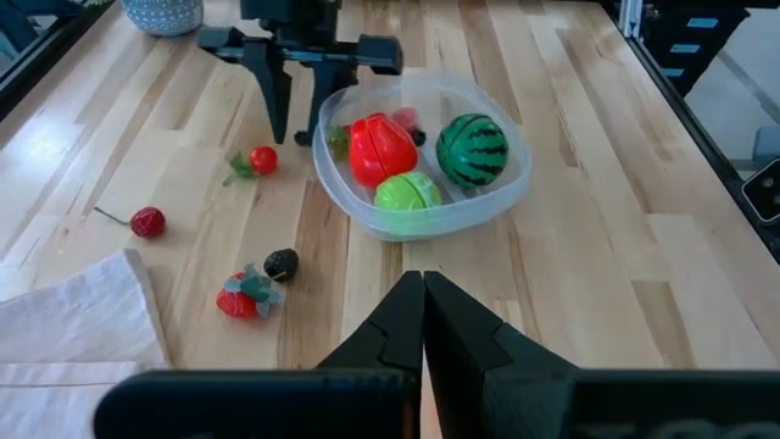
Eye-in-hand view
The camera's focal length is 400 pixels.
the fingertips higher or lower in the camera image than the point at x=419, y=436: Higher.
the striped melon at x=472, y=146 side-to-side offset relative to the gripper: Right: 51 mm.
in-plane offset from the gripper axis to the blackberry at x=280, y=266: Left: 94 mm, then down: 75 mm.
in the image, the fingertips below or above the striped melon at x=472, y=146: Below.
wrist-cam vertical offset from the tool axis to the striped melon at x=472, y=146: Up: 6 mm.
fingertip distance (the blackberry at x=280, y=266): 207 mm.
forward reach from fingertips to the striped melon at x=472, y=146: 216 mm.
